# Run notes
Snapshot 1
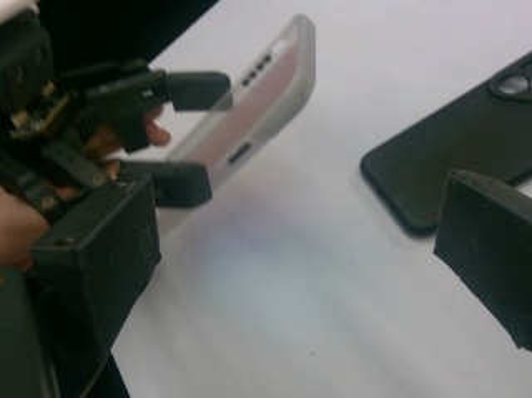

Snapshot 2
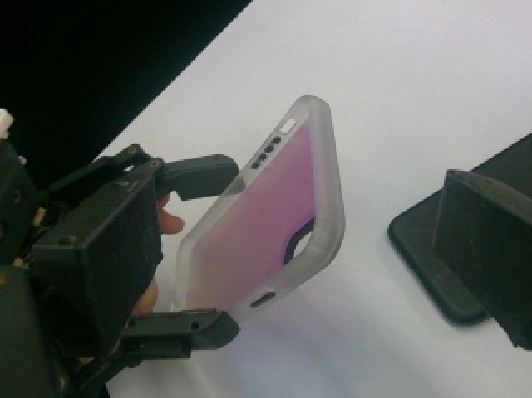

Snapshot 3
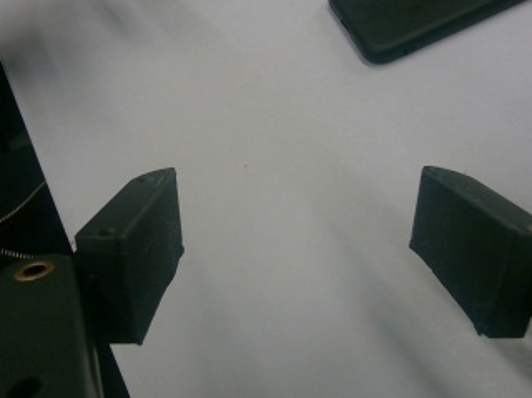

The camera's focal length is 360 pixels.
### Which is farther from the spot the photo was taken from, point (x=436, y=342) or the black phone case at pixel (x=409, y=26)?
The black phone case at pixel (x=409, y=26) is deeper.

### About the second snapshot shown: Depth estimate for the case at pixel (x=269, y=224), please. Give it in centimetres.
About 15.2 cm from the camera.

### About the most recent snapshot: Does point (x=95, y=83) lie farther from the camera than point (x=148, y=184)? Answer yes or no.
yes

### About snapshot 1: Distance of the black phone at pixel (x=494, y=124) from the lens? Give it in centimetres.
The depth is 23.0 cm.

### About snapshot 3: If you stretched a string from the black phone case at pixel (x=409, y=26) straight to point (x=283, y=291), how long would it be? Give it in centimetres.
Somewhere around 16.3 cm.

